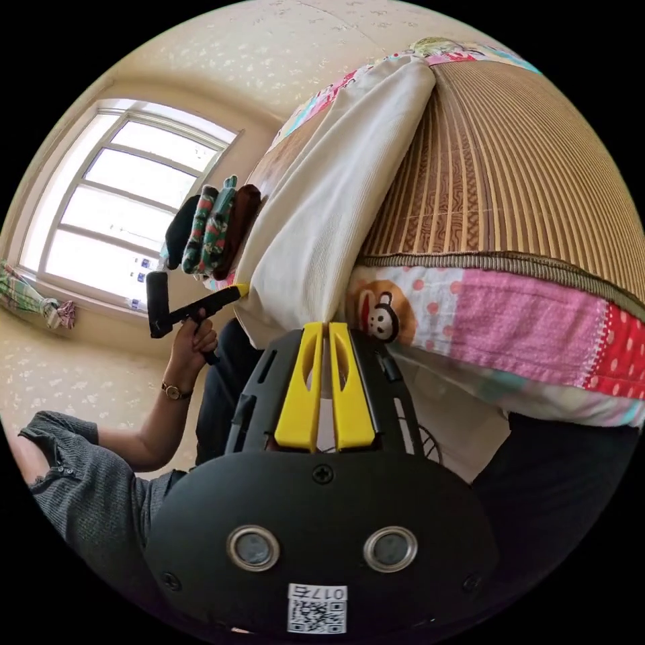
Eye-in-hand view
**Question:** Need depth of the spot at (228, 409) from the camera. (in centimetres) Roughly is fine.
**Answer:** 31cm

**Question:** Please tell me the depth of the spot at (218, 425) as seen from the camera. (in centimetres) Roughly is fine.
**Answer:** 30cm

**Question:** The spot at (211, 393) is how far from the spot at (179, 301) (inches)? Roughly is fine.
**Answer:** 56in

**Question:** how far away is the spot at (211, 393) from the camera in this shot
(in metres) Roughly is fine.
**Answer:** 0.33m

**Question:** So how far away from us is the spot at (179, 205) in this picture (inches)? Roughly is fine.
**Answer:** 40in

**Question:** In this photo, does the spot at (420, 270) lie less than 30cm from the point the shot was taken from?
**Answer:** Yes

